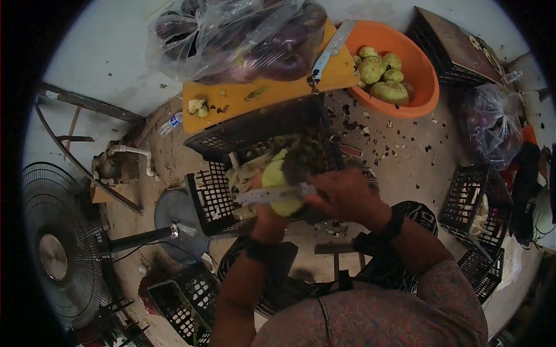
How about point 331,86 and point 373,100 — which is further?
point 373,100

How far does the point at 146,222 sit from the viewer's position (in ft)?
2.625

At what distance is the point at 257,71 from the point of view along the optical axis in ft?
1.141

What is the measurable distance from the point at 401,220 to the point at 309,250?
1.784 ft

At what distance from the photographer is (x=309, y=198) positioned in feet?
0.870

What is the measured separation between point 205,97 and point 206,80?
0.466ft

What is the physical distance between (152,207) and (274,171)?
974mm

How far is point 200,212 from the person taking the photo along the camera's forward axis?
53.9 cm

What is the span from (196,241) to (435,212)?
1.178 metres

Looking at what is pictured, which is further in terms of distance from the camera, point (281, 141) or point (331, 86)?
point (281, 141)

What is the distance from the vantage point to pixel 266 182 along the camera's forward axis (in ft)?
0.944

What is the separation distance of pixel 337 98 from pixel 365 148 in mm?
259

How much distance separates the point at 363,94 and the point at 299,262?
725 millimetres

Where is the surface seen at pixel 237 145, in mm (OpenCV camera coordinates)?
(-233, -157, 700)

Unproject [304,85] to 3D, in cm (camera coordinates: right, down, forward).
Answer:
(3.2, -28.3, 45.6)

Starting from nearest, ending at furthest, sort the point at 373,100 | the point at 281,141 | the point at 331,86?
the point at 331,86 < the point at 373,100 < the point at 281,141

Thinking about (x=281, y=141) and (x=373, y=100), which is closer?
(x=373, y=100)

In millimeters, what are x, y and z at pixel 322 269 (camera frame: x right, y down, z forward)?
(126, 382, 723)

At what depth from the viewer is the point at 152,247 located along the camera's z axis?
33.00 inches

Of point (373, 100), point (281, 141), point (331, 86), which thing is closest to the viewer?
point (331, 86)

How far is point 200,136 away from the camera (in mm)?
524

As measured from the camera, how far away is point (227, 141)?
2.072 feet

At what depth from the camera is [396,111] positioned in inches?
19.69
